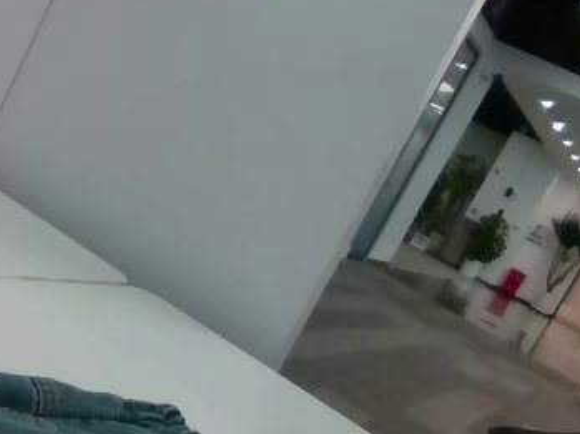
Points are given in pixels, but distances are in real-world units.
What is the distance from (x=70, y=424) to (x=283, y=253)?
510mm

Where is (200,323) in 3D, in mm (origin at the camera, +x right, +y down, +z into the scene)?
(-88, 105, 993)

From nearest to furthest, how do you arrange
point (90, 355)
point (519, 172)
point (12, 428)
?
point (12, 428) → point (90, 355) → point (519, 172)

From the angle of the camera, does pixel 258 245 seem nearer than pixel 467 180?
Yes

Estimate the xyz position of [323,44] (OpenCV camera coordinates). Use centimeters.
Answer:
(3.1, -16.6, 98.0)

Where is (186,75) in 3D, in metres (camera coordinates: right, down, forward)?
(-0.103, -0.143, 1.015)

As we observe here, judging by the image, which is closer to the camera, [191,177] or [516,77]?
[191,177]

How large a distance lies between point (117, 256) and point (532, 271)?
14.931 feet

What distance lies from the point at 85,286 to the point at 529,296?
15.488ft

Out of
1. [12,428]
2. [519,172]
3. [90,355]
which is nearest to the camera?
[12,428]

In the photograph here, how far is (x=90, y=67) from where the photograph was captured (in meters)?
1.048

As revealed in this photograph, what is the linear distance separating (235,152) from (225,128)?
26mm

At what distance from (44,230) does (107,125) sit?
14.3 centimetres

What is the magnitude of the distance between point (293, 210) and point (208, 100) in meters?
0.141

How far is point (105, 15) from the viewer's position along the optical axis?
3.433 ft

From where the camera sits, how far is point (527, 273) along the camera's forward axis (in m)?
5.346

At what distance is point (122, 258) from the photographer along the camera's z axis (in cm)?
101.9

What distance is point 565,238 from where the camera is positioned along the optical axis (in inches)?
209.25

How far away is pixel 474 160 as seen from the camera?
543.0 cm

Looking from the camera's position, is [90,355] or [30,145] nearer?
[90,355]

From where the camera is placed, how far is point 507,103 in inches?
213.14

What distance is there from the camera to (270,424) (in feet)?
2.437

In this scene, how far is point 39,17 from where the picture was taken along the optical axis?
106.9cm
